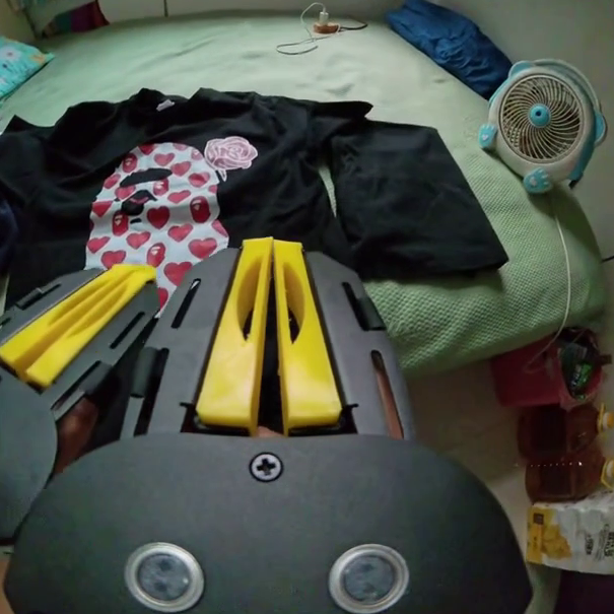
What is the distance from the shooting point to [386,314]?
37.8 centimetres

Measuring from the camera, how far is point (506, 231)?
0.47 meters

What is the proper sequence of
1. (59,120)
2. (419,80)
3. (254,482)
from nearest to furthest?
(254,482), (59,120), (419,80)

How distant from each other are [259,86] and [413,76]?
0.54 m

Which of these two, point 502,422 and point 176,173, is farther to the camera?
point 502,422

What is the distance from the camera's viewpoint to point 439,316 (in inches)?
15.63

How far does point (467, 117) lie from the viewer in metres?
0.62

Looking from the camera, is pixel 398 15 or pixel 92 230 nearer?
pixel 92 230

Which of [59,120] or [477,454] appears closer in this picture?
[59,120]

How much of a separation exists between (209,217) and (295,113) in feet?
0.99

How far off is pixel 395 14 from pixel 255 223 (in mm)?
1500

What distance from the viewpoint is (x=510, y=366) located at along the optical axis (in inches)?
31.59

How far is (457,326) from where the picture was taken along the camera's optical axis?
402 mm

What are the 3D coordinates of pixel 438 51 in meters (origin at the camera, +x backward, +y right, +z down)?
(-0.750, 0.567, -0.961)

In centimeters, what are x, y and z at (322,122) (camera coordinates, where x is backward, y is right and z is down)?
(-43.7, 3.4, -32.9)

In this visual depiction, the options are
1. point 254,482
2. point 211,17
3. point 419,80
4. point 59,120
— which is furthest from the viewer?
point 211,17

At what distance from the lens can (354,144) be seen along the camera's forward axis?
0.45m

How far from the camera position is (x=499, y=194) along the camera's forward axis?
1.631 feet

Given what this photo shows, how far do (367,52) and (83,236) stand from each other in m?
1.08

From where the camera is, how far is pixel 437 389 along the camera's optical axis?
34.74 inches

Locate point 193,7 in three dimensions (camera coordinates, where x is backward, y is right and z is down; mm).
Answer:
(-808, -549, -1484)

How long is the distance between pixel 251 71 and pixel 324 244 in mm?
621

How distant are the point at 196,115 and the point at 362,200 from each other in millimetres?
395
